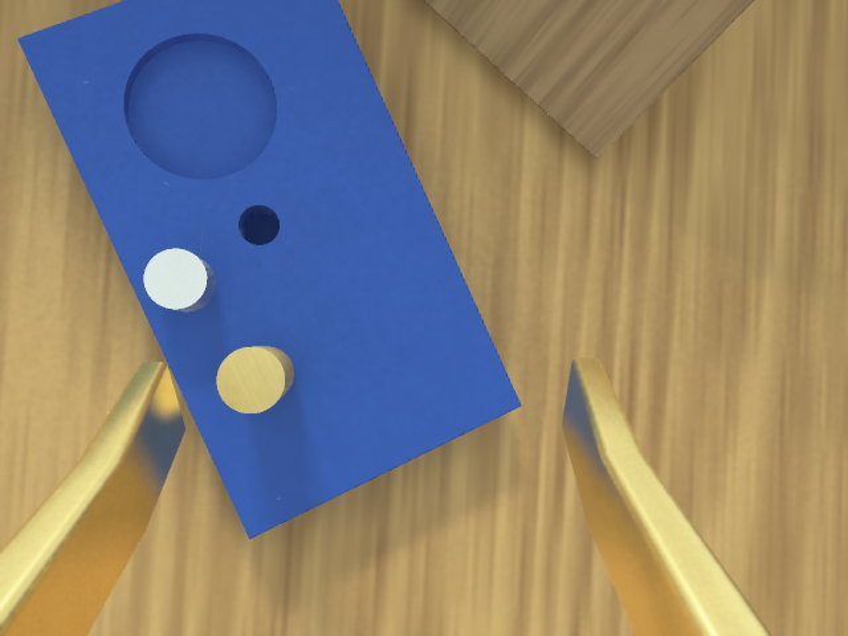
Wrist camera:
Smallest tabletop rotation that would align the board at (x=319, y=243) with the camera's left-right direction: 65°
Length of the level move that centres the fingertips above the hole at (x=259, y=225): 5.8 cm
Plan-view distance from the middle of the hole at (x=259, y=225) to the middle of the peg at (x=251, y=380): 4.6 cm
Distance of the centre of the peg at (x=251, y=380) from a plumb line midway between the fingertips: 2.9 cm
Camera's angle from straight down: 8°
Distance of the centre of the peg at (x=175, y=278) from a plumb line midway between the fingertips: 6.1 cm
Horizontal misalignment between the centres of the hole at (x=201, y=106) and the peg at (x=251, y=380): 8.6 cm
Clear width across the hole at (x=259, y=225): 1.3 cm
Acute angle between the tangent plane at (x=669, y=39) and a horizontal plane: 42°
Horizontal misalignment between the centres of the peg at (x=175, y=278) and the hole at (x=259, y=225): 2.8 cm
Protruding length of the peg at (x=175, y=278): 1.5 cm
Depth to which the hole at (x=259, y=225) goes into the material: 1.5 cm
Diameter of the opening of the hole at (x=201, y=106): 4.6 cm
